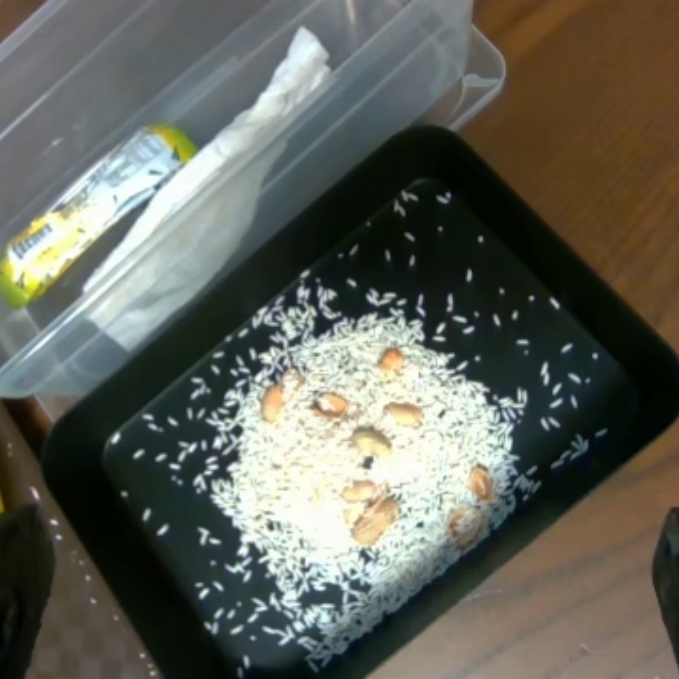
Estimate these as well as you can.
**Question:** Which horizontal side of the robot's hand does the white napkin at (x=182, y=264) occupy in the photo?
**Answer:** left

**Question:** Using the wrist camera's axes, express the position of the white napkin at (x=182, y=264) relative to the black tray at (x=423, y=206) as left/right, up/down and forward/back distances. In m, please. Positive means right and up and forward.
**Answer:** (-0.124, -0.036, -0.032)

